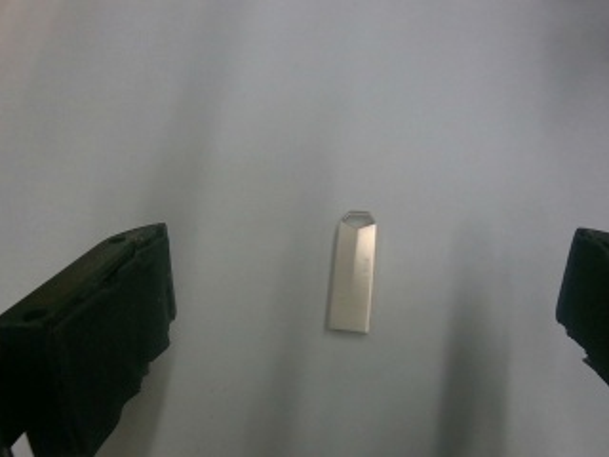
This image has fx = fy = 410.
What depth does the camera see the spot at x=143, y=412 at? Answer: 12.6 cm.
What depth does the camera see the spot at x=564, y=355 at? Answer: 11.5 cm.
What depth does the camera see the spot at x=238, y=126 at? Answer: 15.4 cm.
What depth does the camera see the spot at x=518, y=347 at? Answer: 11.7 cm.
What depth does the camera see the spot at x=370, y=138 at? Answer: 14.5 cm.
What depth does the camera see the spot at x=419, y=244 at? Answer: 13.1 cm.
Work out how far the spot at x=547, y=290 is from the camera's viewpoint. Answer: 12.1 cm or so.
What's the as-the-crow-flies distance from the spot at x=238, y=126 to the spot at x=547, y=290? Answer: That's roughly 11.7 cm.
